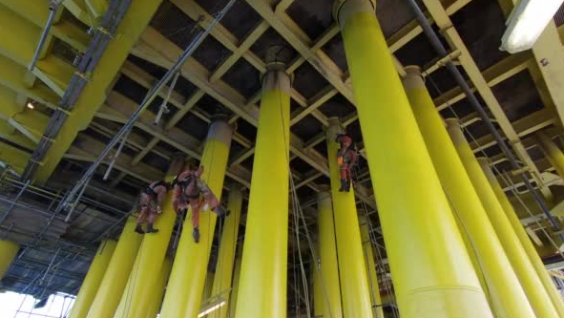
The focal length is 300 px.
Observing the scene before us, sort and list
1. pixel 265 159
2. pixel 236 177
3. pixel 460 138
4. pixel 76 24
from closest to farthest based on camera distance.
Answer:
pixel 265 159, pixel 76 24, pixel 460 138, pixel 236 177

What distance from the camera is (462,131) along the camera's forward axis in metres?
7.11

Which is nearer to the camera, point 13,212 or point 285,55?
point 285,55

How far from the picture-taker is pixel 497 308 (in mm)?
4101

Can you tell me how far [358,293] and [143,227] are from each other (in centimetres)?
565

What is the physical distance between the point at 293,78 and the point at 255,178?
107 inches

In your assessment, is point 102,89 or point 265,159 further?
point 102,89

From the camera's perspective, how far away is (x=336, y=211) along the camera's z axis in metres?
6.70

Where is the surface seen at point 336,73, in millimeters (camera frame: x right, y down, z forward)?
(1116, -1761, 6045)

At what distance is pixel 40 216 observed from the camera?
8.01 meters

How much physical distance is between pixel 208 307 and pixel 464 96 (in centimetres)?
721

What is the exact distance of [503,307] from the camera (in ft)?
13.3

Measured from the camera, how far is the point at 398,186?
2.57m

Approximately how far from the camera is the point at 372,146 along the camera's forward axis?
9.66 ft

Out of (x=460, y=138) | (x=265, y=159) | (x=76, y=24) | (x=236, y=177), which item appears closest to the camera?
(x=265, y=159)

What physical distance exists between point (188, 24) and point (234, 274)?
940 cm

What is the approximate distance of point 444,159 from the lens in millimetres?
4838

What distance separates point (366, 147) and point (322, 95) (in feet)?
12.5

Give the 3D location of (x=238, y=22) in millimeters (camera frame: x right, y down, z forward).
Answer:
(-835, -2596, 5625)

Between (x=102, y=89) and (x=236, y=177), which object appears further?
(x=236, y=177)

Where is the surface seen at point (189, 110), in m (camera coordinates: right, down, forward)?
(-2.22, -1.16, 7.08)

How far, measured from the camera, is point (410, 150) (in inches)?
106

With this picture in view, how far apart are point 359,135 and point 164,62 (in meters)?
5.09
